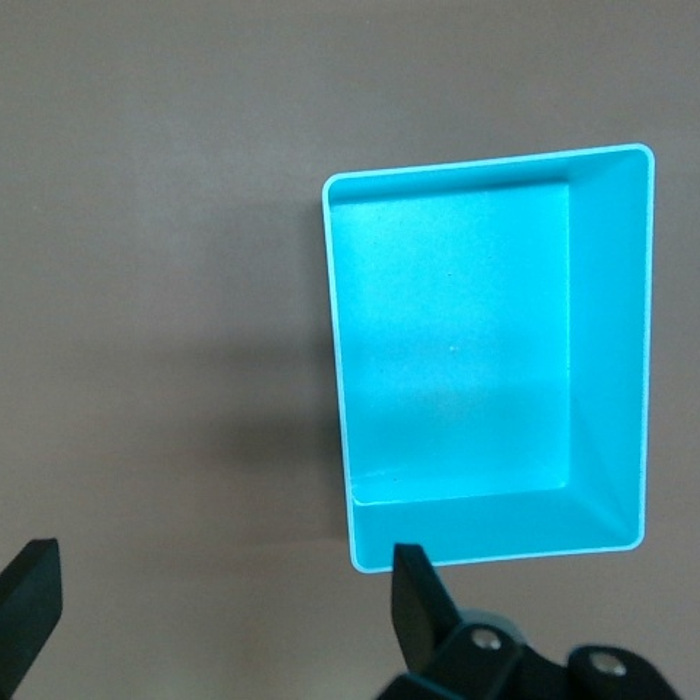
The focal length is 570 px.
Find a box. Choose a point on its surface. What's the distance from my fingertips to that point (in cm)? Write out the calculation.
Where the fingertips would meet: pixel (231, 557), depth ~ 16.4 cm
Box: pixel (607, 334), depth ~ 47.0 cm
Forward = object depth - fingertip depth = 47.0 - 16.4 = 30.6 cm
Right of the fingertips ~ 29.4 cm
Down from the fingertips ~ -7.5 cm
Distance = sqrt(forward**2 + right**2 + down**2) = sqrt(30.6**2 + 29.4**2 + (-7.5)**2) = 43.1 cm
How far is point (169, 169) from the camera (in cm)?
50.5
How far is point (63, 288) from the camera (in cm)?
52.5
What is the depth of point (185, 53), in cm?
48.7
